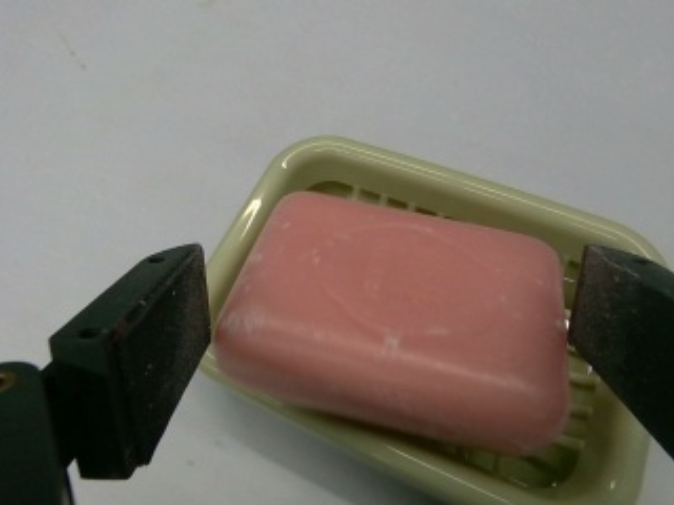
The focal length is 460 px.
### depth of pixel x=205, y=173 relative to pixel x=639, y=478, how much more
No need to be exact.
around 9cm

### Distance from pixel x=205, y=173 to pixel x=53, y=209? No need to be exact.
around 6cm

### How far does pixel x=53, y=209 lie from the point of view of this shot? No need to be exact.
around 19cm

### Give me the range from the camera to pixel x=430, y=112. No need to be exact.
around 19cm

### How much farther into the scene does pixel x=420, y=38 lie than pixel x=523, y=285? No need to be exact.
around 11cm

